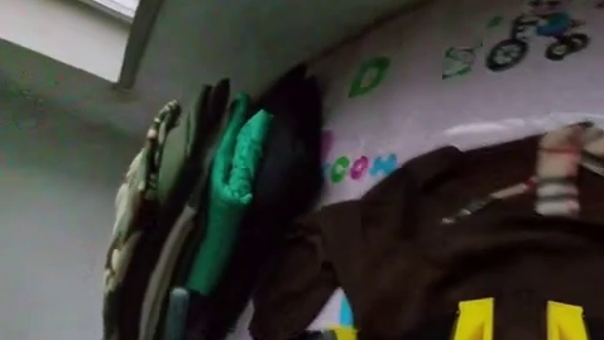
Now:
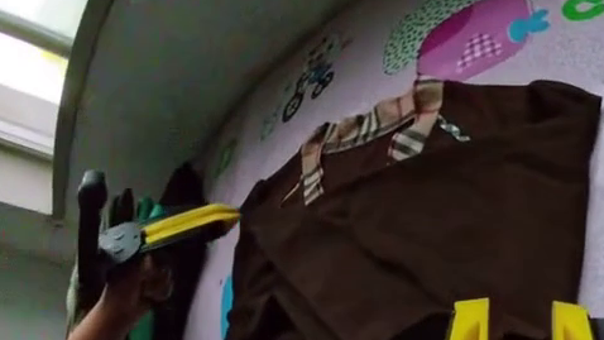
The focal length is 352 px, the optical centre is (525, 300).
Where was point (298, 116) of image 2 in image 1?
[519, 74]
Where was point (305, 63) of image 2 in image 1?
[525, 1]
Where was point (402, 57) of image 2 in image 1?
out of view
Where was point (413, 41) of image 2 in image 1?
out of view
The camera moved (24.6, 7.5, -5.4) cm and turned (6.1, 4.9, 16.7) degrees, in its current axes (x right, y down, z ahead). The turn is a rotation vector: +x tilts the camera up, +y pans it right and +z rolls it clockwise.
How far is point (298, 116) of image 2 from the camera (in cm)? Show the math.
Match in image 1: (519, 74)
Lens distortion: too large to triangulate
Estimated depth ≈ 43.4 cm
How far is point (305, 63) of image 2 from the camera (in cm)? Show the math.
Match in image 1: (525, 1)
Lens distortion: too large to triangulate
Estimated depth ≈ 47.4 cm
